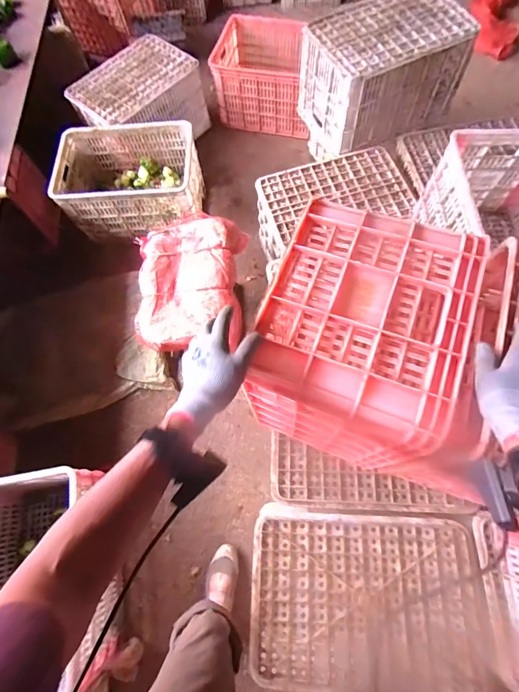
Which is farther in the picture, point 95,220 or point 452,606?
point 95,220

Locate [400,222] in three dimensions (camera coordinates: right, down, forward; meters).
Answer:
(0.227, -0.198, 0.565)

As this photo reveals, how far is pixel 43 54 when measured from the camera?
1420mm

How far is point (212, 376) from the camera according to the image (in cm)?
43.0

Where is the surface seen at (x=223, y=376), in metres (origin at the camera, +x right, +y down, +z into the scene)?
(-0.043, 0.037, 0.427)

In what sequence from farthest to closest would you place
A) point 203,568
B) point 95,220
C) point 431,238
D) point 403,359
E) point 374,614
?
point 95,220 > point 203,568 > point 374,614 > point 431,238 > point 403,359

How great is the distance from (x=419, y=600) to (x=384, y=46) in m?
1.59

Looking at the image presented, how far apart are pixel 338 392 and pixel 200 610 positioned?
0.62m

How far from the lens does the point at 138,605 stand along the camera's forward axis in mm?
1067

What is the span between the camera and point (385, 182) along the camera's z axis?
1226 mm

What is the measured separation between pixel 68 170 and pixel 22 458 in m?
1.07

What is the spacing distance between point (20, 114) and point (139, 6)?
965mm

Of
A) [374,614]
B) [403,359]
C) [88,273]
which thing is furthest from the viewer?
[88,273]

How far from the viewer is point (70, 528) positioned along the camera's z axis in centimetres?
31.5

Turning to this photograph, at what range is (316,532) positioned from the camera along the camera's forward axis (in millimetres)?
867

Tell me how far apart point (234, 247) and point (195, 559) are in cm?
99.2

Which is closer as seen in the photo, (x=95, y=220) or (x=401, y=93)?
(x=401, y=93)

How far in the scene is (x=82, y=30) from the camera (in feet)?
5.87

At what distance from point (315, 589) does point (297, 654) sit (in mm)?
131

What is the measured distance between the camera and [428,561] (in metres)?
0.84

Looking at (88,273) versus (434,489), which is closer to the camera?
(434,489)

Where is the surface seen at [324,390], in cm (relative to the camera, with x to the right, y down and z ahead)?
(8.7, 6.1, 47.6)

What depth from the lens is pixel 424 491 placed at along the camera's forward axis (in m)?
0.88
